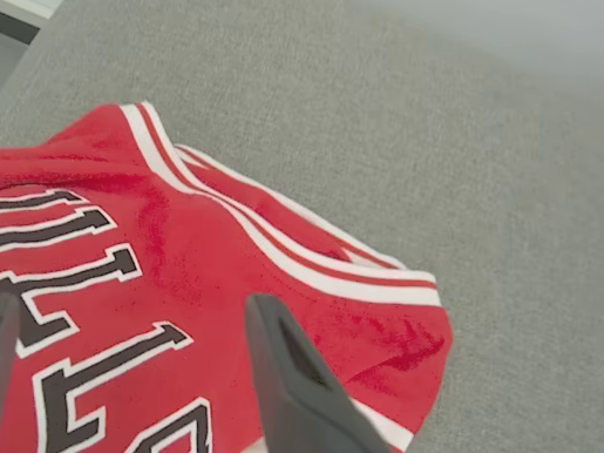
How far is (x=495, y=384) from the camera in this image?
0.929 feet

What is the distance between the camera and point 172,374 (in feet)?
0.57

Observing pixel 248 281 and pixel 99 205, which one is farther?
pixel 248 281

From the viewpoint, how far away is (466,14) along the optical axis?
21.62 inches

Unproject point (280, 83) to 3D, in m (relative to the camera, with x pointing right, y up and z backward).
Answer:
(-0.013, 0.079, -0.333)

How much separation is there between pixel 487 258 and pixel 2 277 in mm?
237

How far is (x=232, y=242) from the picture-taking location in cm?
22.7

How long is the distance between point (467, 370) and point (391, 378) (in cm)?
4.2

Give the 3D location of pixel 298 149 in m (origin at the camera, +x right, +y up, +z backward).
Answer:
(-0.003, 0.040, -0.312)

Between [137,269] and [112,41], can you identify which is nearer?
[137,269]

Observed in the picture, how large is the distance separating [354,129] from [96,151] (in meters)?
0.15

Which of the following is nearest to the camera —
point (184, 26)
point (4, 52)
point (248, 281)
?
point (248, 281)

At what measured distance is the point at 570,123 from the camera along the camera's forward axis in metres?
0.40

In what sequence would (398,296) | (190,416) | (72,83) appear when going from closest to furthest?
(190,416) < (398,296) < (72,83)

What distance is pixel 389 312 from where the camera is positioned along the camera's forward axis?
26.4cm

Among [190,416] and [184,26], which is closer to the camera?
[190,416]

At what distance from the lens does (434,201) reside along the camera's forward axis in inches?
12.70

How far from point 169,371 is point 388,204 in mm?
169

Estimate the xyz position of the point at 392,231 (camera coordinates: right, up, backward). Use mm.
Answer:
(41, -3, -304)

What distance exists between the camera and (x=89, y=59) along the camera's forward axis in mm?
313

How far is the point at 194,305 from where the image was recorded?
0.20 m

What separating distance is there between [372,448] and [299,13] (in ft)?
1.11

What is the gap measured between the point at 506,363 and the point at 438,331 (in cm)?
4.1
